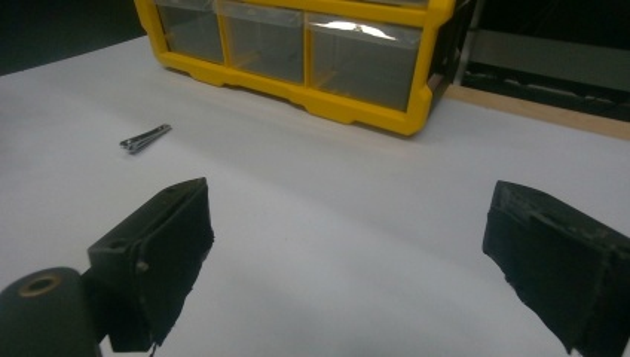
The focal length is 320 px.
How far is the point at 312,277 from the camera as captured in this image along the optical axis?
209 millimetres

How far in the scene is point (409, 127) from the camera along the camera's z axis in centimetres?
31.6

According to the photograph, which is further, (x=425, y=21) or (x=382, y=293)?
(x=425, y=21)

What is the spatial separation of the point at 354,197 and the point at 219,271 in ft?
0.39

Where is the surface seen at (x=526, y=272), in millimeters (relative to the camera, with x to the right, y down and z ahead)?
(51, 23, 77)

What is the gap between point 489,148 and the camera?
31.9 centimetres

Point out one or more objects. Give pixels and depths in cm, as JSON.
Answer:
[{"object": "nail clipper", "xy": [144, 139], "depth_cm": 32.2}]

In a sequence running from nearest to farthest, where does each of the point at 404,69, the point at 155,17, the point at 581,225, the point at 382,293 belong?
1. the point at 581,225
2. the point at 382,293
3. the point at 404,69
4. the point at 155,17

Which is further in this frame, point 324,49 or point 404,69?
point 324,49

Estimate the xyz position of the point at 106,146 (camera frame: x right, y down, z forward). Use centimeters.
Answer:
(-20.9, -3.2, 32.3)

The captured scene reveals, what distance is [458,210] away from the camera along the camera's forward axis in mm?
254

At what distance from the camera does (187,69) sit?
0.44 metres

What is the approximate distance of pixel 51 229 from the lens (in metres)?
0.24

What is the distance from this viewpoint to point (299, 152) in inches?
12.41

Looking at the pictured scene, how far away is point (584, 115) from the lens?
1.341 feet

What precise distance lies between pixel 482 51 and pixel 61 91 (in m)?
1.64

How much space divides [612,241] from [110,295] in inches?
3.78

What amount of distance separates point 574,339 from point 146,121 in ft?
1.29
